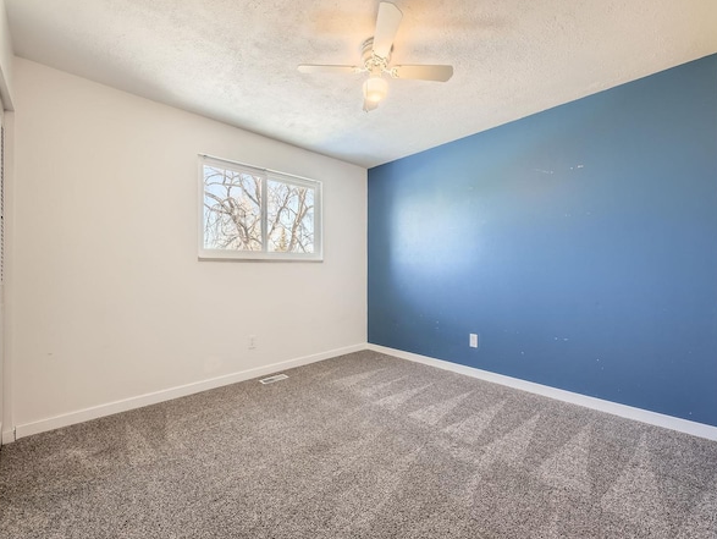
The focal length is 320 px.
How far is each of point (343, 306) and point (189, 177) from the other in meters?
2.22

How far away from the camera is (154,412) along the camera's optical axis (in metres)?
2.46

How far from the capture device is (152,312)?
103 inches

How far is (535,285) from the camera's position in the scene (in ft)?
9.35

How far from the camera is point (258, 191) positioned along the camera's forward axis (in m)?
3.34

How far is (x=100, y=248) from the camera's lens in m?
2.38

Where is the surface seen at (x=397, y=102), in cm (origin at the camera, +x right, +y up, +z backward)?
(32, 136, -260)

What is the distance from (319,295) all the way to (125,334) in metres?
1.90

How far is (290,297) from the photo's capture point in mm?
3562

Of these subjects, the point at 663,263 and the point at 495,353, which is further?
the point at 495,353

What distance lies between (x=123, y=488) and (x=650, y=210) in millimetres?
3604

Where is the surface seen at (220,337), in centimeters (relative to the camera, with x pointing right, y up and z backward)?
(-128, -63, -302)

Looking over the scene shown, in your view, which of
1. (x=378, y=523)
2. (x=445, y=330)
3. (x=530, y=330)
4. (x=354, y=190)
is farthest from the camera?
(x=354, y=190)

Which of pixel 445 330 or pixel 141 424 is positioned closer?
pixel 141 424

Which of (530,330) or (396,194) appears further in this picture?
(396,194)

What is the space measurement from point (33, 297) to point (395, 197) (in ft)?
11.1

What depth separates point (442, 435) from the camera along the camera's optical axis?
6.91 ft

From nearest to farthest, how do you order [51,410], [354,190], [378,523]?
[378,523] → [51,410] → [354,190]

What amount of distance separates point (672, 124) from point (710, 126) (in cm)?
19

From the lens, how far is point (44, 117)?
2144mm

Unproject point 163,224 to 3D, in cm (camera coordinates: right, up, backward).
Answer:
(-161, 38, -267)

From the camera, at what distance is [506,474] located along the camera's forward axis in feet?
5.60

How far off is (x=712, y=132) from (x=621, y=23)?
0.99 m
